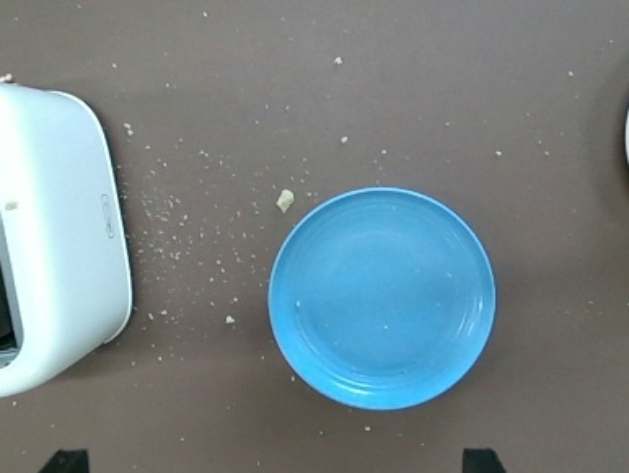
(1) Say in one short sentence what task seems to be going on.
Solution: The robot may be about to move something between the white appliance and the plate, though the exact task isn't clear.
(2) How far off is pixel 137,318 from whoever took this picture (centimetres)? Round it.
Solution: 59 cm.
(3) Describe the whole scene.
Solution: A round blue plate with a few tiny crumbs on it sits on a brown surface, with a white appliance with rounded corners at the left edge. Pale crumbs are scattered over the surface, most thickly between the appliance and the plate. Two dark gripper tips show at the bottom edge, and part of something white is just visible at the right edge.
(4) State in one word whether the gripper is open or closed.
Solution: Open
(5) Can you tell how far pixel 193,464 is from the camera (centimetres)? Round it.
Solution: 61 cm.
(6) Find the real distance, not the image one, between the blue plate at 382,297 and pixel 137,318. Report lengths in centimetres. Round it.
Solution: 23 cm.
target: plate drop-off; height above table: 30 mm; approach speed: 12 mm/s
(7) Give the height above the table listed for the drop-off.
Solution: 30 mm
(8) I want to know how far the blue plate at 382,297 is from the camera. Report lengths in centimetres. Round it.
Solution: 57 cm.
